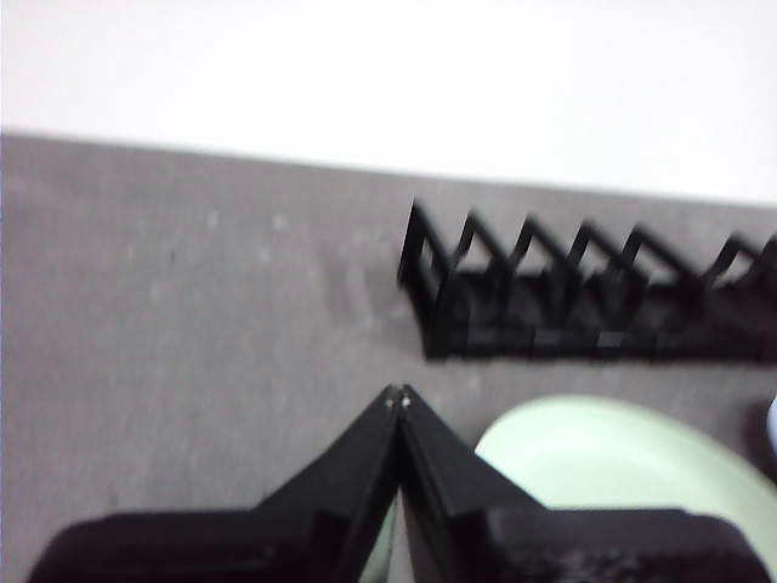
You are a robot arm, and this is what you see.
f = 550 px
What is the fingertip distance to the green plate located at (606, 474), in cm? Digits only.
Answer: 25.5
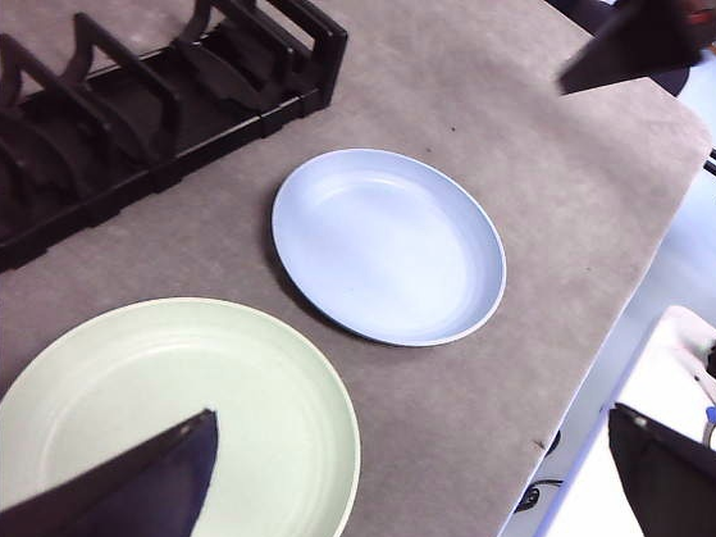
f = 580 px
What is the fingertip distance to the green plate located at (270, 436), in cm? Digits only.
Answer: 26.3
